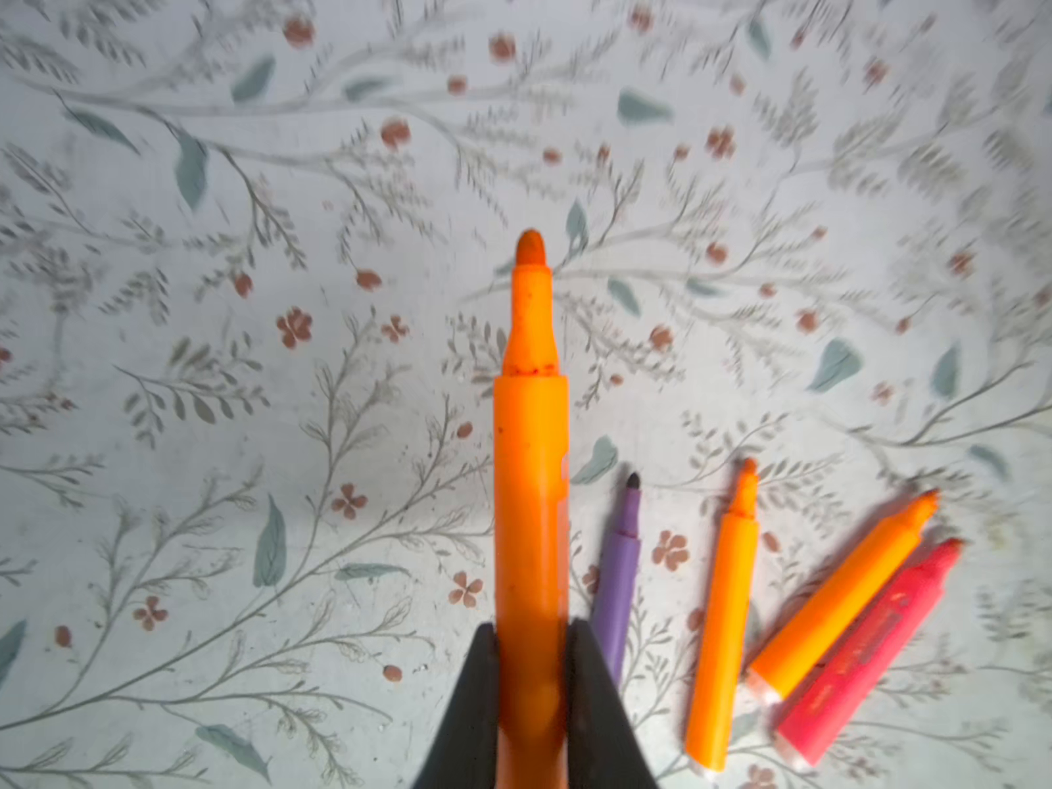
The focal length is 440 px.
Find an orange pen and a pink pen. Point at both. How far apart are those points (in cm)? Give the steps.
Orange pen: pixel (531, 387), depth ≈ 8.1 cm
Pink pen: pixel (820, 713), depth ≈ 18.3 cm
Offset in the image plane ≈ 17.3 cm
Depth offset = 18.3 - 8.1 = 10.2 cm
Total distance = √(offset in the image plane² + depth offset²) = √(17.3² + 10.2²) = 20.1 cm
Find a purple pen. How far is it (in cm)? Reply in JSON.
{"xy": [610, 617], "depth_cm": 18.3}
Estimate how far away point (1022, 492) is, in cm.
21.9
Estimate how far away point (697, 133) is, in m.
0.240
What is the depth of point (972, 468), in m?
0.219
